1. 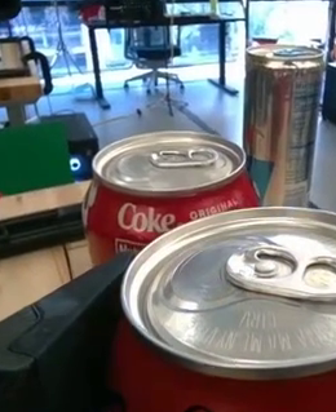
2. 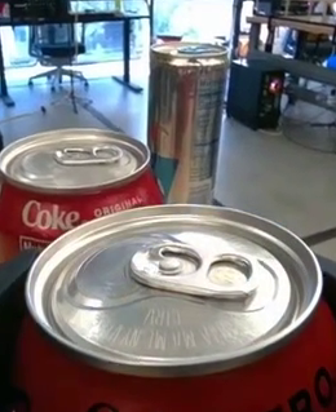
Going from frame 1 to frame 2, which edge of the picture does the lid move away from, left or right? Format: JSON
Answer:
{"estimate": "right"}
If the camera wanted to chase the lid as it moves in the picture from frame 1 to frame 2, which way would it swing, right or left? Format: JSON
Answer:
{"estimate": "left"}
